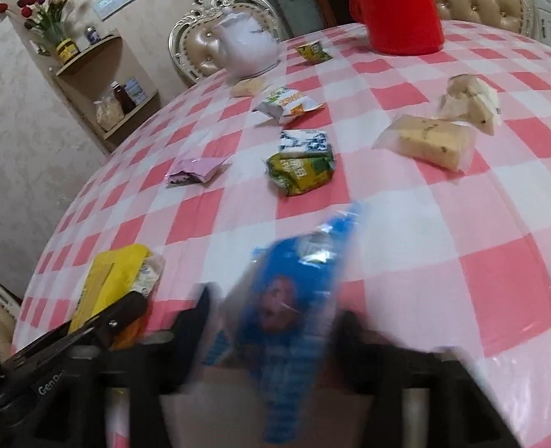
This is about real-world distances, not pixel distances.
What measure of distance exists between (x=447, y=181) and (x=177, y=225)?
22.7 centimetres

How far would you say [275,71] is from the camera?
44.1 centimetres

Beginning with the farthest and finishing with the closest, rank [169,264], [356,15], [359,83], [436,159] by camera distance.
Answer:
[356,15]
[359,83]
[169,264]
[436,159]

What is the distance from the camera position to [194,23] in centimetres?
89.3

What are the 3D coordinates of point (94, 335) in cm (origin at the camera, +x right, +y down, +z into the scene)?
(-9.2, 5.7, 9.7)

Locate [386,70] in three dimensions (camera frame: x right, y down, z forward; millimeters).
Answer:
(153, -209, 280)

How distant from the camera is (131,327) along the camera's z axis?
0.15m

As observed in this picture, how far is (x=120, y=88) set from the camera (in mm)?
815

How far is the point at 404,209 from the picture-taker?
144 mm

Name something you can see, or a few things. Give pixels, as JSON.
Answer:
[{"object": "blurred blue packet", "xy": [289, 298]}]

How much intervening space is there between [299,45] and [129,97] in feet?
2.46

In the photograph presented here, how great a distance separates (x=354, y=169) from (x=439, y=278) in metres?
0.10

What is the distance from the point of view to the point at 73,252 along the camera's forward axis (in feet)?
1.04

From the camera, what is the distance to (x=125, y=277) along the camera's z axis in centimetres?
16.4

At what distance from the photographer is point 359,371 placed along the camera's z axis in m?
0.07

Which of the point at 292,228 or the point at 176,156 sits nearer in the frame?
the point at 292,228

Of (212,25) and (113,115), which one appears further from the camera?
(212,25)

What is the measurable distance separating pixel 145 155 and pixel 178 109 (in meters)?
0.20
